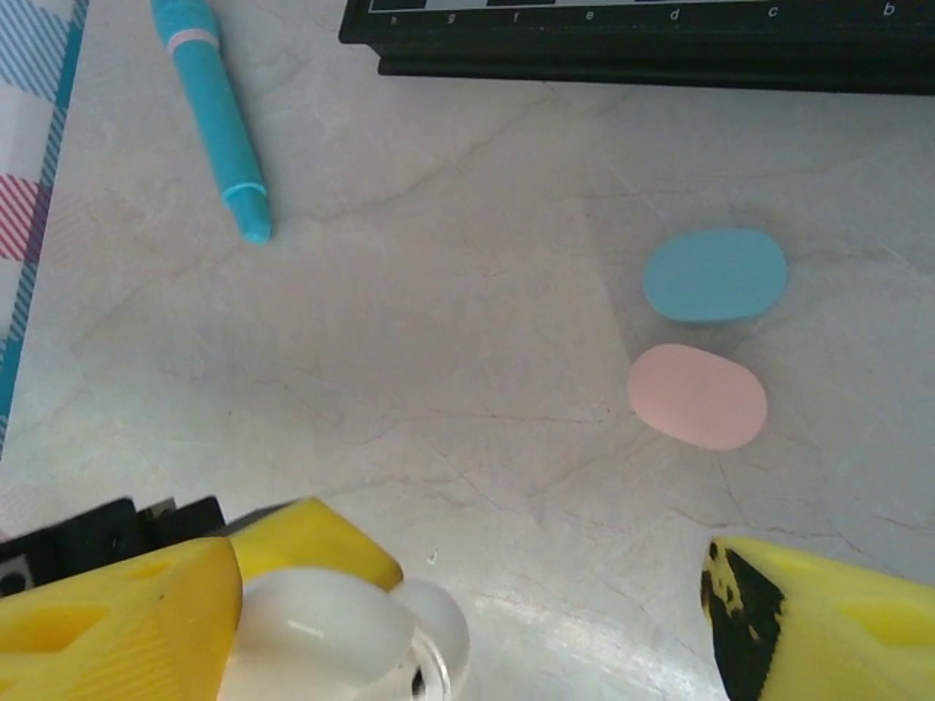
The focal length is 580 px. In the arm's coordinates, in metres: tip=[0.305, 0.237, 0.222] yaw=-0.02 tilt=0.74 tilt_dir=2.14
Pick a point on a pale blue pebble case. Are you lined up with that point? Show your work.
Pale blue pebble case: pixel (715, 276)
Where the gripper would land if lowered vertically: (664, 475)
Error right in the image: about 0.030 m
Error up in the image: about 0.089 m
Image right, in the arm's axes = (cos(yaw), sin(yaw)) = (cos(-0.02), sin(-0.02)) = (1.000, -0.020)
Image up, in the arm's axes = (-sin(yaw), cos(yaw)) = (0.020, 1.000)
Move = error right * image right + error up * image up = 0.030 * (1.000, -0.020) + 0.089 * (0.020, 1.000) = (0.032, 0.088) m
Target = tip + move = (0.305, 0.237) + (0.032, 0.088) = (0.337, 0.325) m
Distance to move = sqrt(0.032^2 + 0.088^2) = 0.094 m
Lined up (within 0.02 m)? 0.094 >= 0.02, so no
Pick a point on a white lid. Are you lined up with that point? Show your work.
White lid: pixel (314, 636)
Where the gripper would land if lowered vertically: (664, 475)
Error right in the image: about -0.024 m
Error up in the image: about -0.010 m
Image right, in the arm's axes = (cos(yaw), sin(yaw)) = (cos(-0.02), sin(-0.02)) = (1.000, -0.020)
Image up, in the arm's axes = (-sin(yaw), cos(yaw)) = (0.020, 1.000)
Move = error right * image right + error up * image up = -0.024 * (1.000, -0.020) + (-0.010) * (0.020, 1.000) = (-0.024, -0.010) m
Target = tip + move = (0.305, 0.237) + (-0.024, -0.010) = (0.281, 0.227) m
Distance to move = sqrt((-0.024)^2 + (-0.010)^2) = 0.026 m
Lined up (within 0.02 m)? 0.026 >= 0.02, so no
